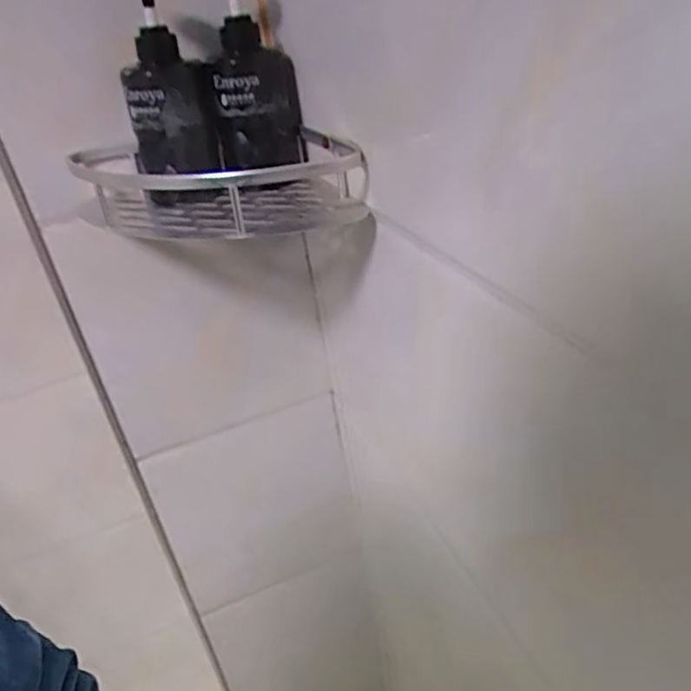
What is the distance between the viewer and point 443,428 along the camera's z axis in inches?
18.50

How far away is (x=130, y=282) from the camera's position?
65.4cm

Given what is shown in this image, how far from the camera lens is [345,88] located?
56.6 centimetres

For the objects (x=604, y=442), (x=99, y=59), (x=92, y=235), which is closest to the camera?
(x=604, y=442)

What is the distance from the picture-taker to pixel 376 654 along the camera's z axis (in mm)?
1027

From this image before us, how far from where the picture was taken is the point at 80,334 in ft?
2.158

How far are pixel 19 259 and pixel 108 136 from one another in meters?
0.294

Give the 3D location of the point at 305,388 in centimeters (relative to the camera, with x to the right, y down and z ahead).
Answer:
(-5.1, 5.4, 78.8)

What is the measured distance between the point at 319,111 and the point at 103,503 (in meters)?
0.632

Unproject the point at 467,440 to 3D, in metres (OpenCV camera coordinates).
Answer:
(0.086, 0.067, 0.441)

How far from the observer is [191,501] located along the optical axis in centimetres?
80.6

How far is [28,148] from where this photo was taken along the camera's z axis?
1.822ft

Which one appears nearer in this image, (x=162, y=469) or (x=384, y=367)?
(x=384, y=367)

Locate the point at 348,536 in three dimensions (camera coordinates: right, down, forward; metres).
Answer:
(0.004, 0.276, 0.901)

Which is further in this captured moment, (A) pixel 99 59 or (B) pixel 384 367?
(B) pixel 384 367

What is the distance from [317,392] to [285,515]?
0.193m

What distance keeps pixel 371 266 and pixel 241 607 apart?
0.678 meters

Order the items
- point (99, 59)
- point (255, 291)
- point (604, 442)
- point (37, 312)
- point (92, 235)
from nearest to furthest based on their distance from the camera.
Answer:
point (604, 442)
point (99, 59)
point (92, 235)
point (255, 291)
point (37, 312)

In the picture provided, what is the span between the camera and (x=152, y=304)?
2.231ft

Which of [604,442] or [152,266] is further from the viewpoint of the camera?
[152,266]

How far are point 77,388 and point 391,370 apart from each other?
0.465 metres

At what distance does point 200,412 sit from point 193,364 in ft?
0.209

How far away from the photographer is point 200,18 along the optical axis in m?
0.556
